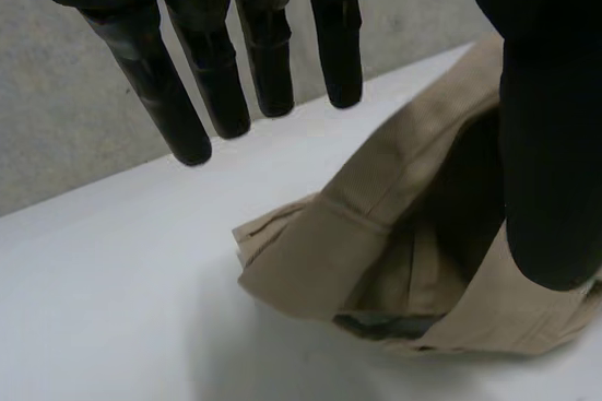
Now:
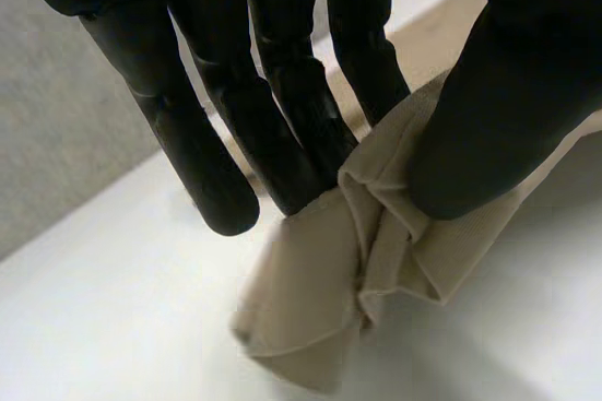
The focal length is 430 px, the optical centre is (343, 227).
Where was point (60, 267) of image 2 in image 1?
[27, 247]
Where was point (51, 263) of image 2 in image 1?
[20, 241]
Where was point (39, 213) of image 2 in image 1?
[30, 187]
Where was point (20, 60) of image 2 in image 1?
[55, 32]
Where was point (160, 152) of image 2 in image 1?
[171, 154]
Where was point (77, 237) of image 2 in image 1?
[57, 220]
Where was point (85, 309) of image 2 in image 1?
[31, 300]
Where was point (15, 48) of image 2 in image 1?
[54, 19]
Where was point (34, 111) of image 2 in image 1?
[54, 84]
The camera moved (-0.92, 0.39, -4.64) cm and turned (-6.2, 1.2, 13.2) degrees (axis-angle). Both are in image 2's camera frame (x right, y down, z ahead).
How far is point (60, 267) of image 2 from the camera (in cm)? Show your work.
In image 1: (27, 247)
Lens distortion: small
Corrected for the turn = (27, 247) rotated by (6.2, -1.2, -13.2) degrees = (23, 274)
Disparity in x = 23 − 60 = -37 px
Pixels from centre = 23 − 343 = -320 px
Depth = (focal length × move right − pixels from centre × move ahead) ÷ disparity = (430 × (-0.92) − (-320) × (-4.64)) ÷ (-37) = (-395.6 − 1484.8) ÷ (-37) = -1880.4 ÷ (-37) = 50.8 cm
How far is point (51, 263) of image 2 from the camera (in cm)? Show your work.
In image 1: (20, 241)
Lens distortion: small
Corrected for the turn = (20, 241) rotated by (6.2, -1.2, -13.2) degrees = (15, 270)
Disparity in x = 15 − 51 = -36 px
Pixels from centre = 15 − 343 = -328 px
Depth = (focal length × move right − pixels from centre × move ahead) ÷ disparity = (430 × (-0.92) − (-328) × (-4.64)) ÷ (-36) = (-395.6 − 1521.92) ÷ (-36) = -1917.52 ÷ (-36) = 53.3 cm
